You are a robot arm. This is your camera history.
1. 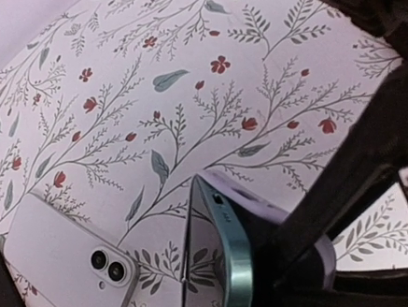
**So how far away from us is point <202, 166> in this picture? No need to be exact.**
23 cm.

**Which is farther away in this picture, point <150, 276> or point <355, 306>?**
Point <150, 276>.

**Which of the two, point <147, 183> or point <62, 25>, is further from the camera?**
Point <62, 25>.

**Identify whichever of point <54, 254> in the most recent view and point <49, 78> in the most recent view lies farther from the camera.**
Point <49, 78> in the most recent view.

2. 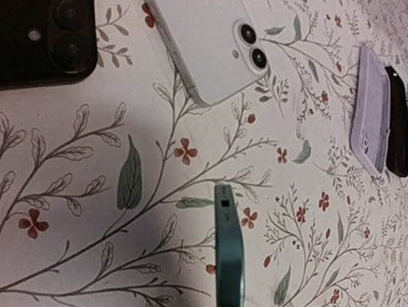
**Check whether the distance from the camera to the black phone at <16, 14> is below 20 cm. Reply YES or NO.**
YES.

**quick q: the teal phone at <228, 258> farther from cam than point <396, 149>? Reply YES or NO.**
NO.

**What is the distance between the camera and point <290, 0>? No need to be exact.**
25 cm.

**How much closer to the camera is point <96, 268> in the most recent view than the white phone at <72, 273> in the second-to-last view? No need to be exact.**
9 cm.

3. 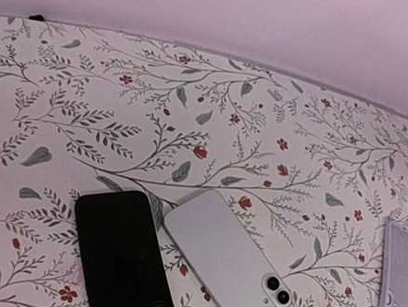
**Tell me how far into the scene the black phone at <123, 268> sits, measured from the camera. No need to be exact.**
26 cm.

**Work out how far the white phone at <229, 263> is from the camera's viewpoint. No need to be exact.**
29 cm.

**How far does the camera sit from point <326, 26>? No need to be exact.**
43 cm.

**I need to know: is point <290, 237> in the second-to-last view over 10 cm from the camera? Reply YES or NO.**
YES.

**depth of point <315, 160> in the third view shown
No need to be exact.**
41 cm.

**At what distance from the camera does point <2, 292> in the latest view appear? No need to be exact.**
21 cm.

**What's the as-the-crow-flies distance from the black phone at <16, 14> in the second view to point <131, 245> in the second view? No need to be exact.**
12 cm.

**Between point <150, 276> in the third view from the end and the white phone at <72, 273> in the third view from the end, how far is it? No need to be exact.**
7 cm.

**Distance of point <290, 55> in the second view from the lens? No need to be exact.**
24 cm.

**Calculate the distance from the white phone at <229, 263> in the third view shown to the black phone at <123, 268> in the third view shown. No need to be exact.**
10 cm.

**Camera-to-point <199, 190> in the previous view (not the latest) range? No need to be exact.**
18 cm.

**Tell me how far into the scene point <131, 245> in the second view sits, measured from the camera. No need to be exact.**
15 cm.

